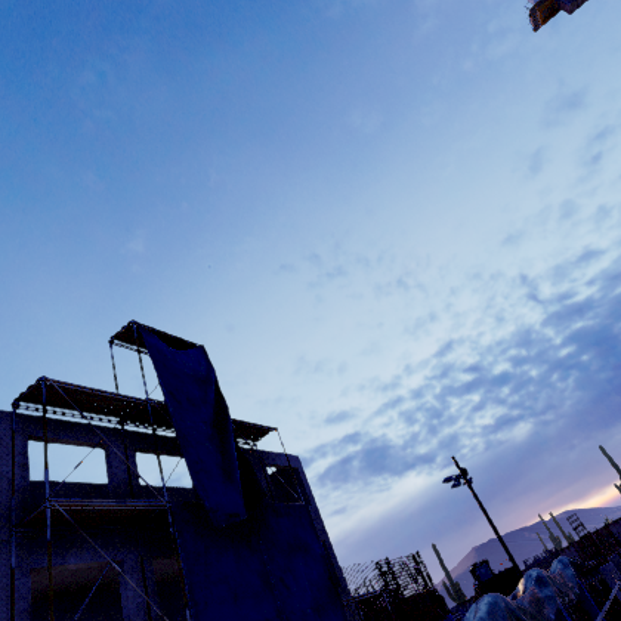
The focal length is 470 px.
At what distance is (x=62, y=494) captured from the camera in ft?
64.9

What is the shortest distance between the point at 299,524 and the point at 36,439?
1091 cm

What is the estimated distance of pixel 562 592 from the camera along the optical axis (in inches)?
189

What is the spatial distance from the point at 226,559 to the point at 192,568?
158cm

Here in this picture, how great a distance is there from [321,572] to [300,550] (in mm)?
1321

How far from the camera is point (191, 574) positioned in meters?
14.9

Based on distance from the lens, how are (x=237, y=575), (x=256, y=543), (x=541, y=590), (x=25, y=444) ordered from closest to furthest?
(x=541, y=590), (x=25, y=444), (x=237, y=575), (x=256, y=543)

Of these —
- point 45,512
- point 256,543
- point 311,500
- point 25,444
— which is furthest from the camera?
point 311,500

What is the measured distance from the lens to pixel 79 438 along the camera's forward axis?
17.0 m

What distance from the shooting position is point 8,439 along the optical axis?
15.0 metres

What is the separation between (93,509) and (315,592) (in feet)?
31.2

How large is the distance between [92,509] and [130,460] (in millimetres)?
3875

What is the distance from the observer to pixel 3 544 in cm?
1314

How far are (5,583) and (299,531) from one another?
35.9 feet

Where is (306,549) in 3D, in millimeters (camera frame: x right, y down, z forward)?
(-92, 9817, 20082)

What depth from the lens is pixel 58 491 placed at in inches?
775

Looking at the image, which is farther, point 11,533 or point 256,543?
point 256,543

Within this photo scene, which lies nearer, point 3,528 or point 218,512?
point 3,528

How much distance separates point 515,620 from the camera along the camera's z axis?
3433 mm

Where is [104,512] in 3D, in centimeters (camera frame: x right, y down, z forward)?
(-614, 599, 1473)

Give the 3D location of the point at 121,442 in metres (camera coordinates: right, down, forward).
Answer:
(-7.03, 4.90, 18.31)

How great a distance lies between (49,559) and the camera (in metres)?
12.1

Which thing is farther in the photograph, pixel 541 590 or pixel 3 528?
pixel 3 528
